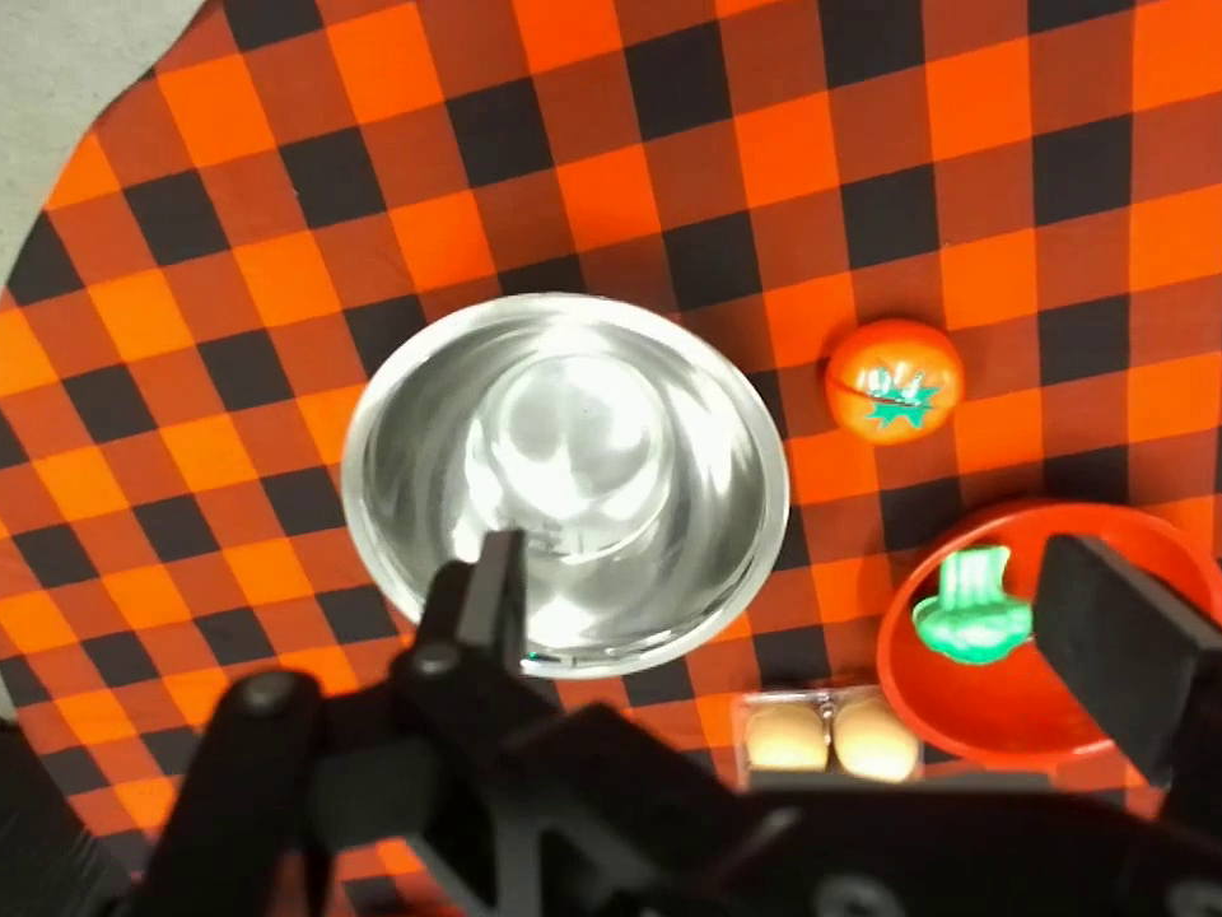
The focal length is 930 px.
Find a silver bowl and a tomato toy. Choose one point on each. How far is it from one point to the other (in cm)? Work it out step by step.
Silver bowl: pixel (556, 418), depth ~ 48.0 cm
Tomato toy: pixel (896, 364), depth ~ 43.3 cm
Gap in the image plane ~ 16.1 cm
Depth gap = 48.0 - 43.3 = 4.7 cm
Straight-line distance = sqrt(gap in the image plane**2 + depth gap**2) = sqrt(16.1**2 + 4.7**2) = 16.8 cm
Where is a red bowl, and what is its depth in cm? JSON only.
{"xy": [998, 715], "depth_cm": 50.9}
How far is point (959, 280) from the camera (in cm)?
43.8
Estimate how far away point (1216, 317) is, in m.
0.436
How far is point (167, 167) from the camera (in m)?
0.446
